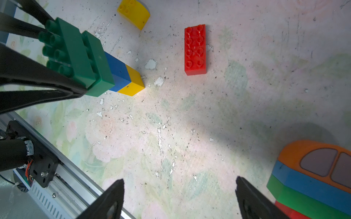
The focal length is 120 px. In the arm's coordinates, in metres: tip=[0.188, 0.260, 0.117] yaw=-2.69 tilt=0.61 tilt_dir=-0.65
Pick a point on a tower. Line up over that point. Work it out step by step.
Tower: pixel (98, 65)
Going straight down, the gripper lands at: (197, 152)
Offset right in the picture: about -0.093 m
Offset up in the picture: about 0.101 m
Picture right, in the arm's axes = (cos(yaw), sin(yaw)) = (cos(-2.69), sin(-2.69)) = (-0.900, -0.436)
Picture up, in the arm's axes = (-sin(yaw), cos(yaw)) = (0.436, -0.900)
Move = offset right * picture right + offset up * picture up = -0.093 * (-0.900, -0.436) + 0.101 * (0.436, -0.900) = (0.128, -0.050) m
New position = tip + move = (0.188, 0.260) + (0.128, -0.050) = (0.316, 0.210) m
Length of the move = sqrt(0.128^2 + (-0.050)^2) = 0.137 m
Lined up before moving (within 0.02 m)? 0.137 >= 0.02, so no
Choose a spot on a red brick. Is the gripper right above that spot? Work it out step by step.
Red brick: pixel (196, 49)
Going straight down, the gripper lands at: (197, 152)
Offset right in the picture: about 0.001 m
Offset up in the picture: about 0.144 m
Picture right, in the arm's axes = (cos(yaw), sin(yaw)) = (cos(-2.69), sin(-2.69)) = (-0.900, -0.436)
Picture up, in the arm's axes = (-sin(yaw), cos(yaw)) = (0.436, -0.900)
Move = offset right * picture right + offset up * picture up = 0.001 * (-0.900, -0.436) + 0.144 * (0.436, -0.900) = (0.062, -0.130) m
New position = tip + move = (0.188, 0.260) + (0.062, -0.130) = (0.250, 0.130) m
Length of the move = sqrt(0.062^2 + (-0.130)^2) = 0.144 m
Lined up (within 0.02 m)? 0.144 >= 0.02, so no
